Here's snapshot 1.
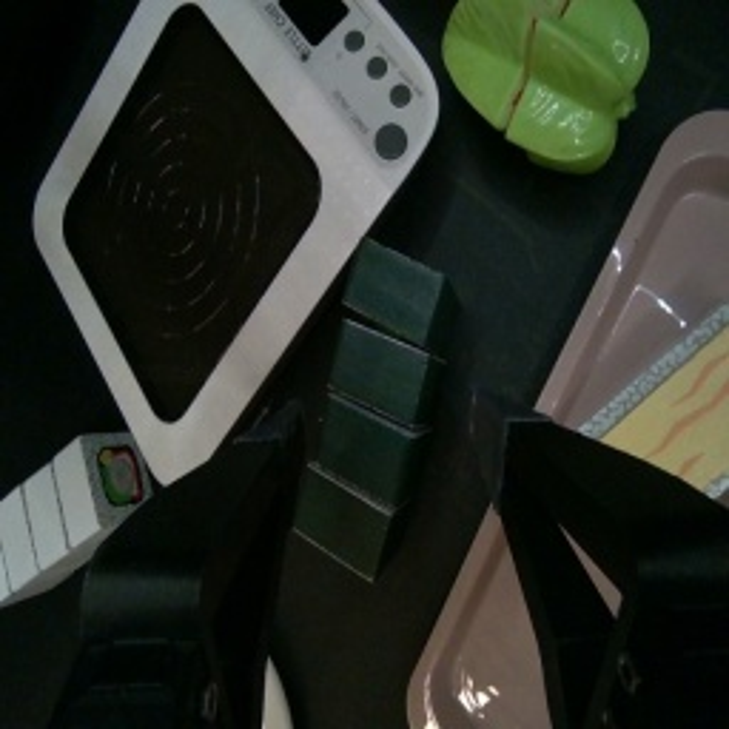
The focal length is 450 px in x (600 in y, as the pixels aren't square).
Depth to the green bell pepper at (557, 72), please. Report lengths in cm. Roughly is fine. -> Roughly 15 centimeters from the viewpoint.
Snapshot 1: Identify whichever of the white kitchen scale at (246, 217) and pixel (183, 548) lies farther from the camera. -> The white kitchen scale at (246, 217).
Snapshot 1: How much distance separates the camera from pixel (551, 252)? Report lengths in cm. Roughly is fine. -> It's about 19 centimeters away.
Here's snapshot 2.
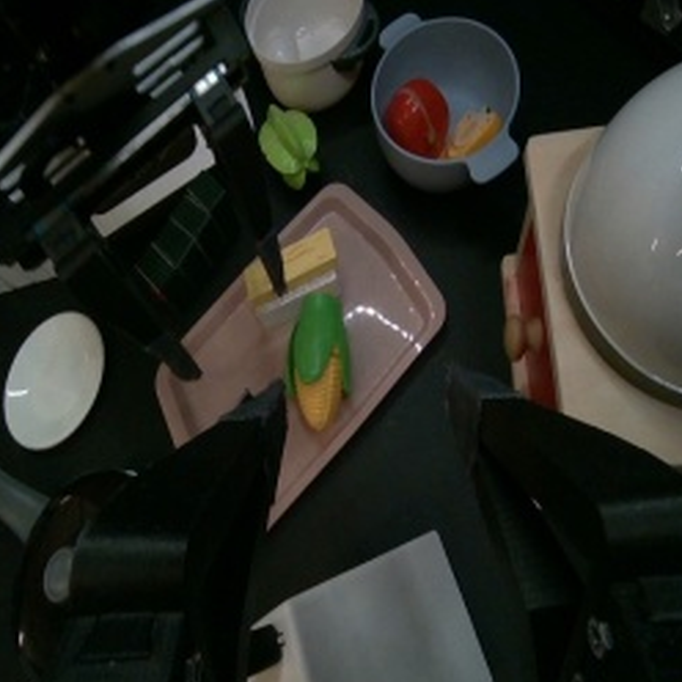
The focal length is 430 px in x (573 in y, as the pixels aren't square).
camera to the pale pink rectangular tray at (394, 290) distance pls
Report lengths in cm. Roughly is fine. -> The camera is 37 centimeters from the pale pink rectangular tray at (394, 290).
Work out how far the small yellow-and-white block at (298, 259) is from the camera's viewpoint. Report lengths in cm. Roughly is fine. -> Close to 35 centimeters.
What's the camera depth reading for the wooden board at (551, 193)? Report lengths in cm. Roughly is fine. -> Looks like 25 centimeters.
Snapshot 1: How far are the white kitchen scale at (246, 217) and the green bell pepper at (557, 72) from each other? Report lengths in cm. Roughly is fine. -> roughly 13 centimeters
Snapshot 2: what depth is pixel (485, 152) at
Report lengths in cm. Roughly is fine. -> About 33 centimeters from the camera.
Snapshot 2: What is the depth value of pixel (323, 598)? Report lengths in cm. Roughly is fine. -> It's 18 centimeters away.
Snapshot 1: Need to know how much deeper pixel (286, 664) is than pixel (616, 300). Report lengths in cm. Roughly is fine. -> About 6 centimeters further away.
